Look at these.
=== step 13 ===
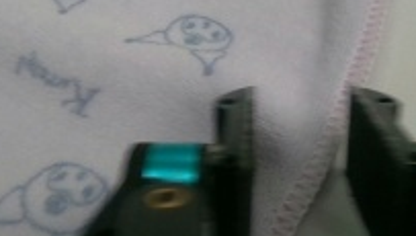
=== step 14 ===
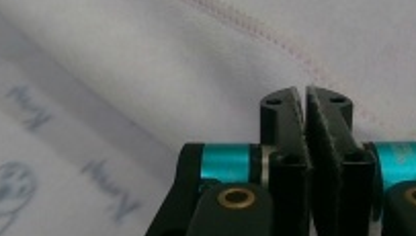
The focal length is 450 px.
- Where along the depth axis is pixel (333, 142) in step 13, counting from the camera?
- 97 mm
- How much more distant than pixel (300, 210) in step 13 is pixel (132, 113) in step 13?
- 24 mm
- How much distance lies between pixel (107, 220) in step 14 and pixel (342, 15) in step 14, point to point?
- 119 mm
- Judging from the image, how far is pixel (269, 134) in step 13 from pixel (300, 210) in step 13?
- 19 mm
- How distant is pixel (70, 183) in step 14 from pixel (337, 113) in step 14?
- 104 mm
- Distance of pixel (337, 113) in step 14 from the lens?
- 90 mm
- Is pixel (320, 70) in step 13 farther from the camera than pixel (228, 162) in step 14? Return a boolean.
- true
